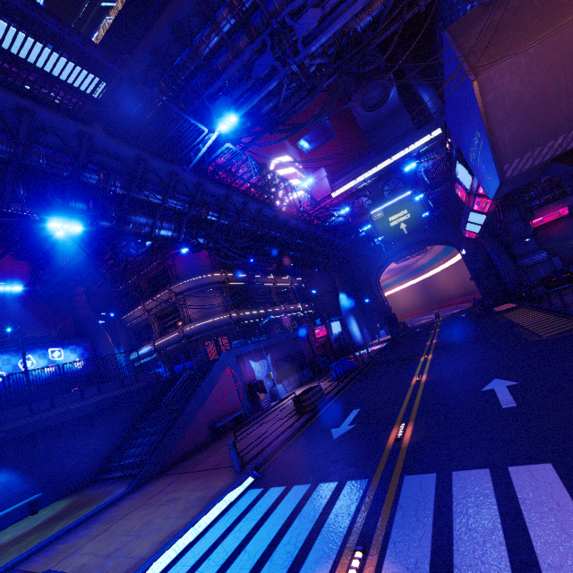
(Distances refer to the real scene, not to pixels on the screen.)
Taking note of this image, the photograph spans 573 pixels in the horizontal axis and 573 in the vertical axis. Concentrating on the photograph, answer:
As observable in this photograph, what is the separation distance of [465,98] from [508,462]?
1459 cm

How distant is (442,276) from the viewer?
5959 cm

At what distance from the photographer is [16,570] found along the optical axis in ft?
28.2

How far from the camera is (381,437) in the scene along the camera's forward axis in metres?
9.18

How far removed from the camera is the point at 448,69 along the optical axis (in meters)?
13.3

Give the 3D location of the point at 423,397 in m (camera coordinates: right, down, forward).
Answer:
(5.46, 4.43, 11.39)

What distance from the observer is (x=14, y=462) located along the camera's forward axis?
14188 millimetres

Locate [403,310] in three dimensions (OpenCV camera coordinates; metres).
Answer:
(31.10, 6.31, 76.25)

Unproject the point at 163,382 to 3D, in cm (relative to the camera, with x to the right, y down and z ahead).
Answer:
(-951, 743, 2212)

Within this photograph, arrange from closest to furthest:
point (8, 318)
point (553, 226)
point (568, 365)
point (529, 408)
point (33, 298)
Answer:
point (529, 408) < point (568, 365) < point (8, 318) < point (33, 298) < point (553, 226)

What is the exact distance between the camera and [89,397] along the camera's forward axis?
17906 millimetres

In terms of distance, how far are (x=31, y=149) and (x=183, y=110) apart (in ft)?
29.0

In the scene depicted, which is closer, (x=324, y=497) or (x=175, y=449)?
(x=324, y=497)

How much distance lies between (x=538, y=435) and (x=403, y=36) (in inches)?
2979

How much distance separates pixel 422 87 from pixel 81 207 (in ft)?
182

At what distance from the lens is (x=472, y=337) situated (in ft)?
65.9

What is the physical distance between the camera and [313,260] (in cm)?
2834

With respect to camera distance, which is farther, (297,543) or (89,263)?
(89,263)

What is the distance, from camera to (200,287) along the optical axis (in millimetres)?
29906

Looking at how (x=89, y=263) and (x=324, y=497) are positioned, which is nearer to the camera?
(x=324, y=497)

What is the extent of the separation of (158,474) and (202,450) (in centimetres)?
225

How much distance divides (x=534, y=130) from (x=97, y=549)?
2184cm

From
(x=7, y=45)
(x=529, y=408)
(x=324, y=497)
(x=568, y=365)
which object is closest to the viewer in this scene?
(x=324, y=497)
